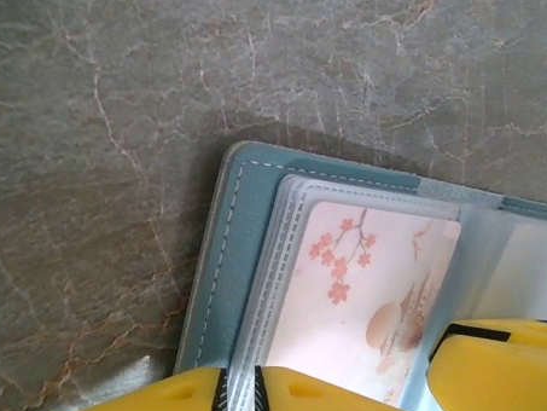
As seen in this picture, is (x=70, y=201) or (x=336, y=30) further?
(x=336, y=30)

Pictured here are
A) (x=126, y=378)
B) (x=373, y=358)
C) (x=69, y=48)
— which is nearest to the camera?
(x=69, y=48)

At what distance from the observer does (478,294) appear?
14.6 cm

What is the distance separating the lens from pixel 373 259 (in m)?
0.111

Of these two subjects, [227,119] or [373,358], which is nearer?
[227,119]

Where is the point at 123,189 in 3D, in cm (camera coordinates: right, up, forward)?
(-2.7, 0.3, 8.4)

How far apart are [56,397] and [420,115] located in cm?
10.6

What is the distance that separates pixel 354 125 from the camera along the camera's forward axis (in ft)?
0.367

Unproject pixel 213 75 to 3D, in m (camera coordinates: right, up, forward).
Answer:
(-0.011, 0.024, 0.088)

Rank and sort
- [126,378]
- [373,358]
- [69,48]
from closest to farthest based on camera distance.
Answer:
[69,48] → [126,378] → [373,358]

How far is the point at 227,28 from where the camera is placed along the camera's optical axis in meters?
0.087

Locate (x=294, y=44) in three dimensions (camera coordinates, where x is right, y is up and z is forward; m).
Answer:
(0.004, 0.032, 0.097)

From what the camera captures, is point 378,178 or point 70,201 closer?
point 70,201

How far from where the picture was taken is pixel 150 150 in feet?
0.279

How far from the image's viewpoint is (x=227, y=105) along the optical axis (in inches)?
3.61

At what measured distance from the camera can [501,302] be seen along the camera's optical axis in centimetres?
15.5

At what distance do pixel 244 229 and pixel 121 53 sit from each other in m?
0.039

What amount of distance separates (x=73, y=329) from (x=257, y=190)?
44mm

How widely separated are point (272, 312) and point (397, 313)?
0.041 meters

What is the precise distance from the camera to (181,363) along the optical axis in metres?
0.096

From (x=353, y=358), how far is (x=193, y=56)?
3.19 inches

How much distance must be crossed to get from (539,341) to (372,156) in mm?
66

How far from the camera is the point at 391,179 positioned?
0.384ft
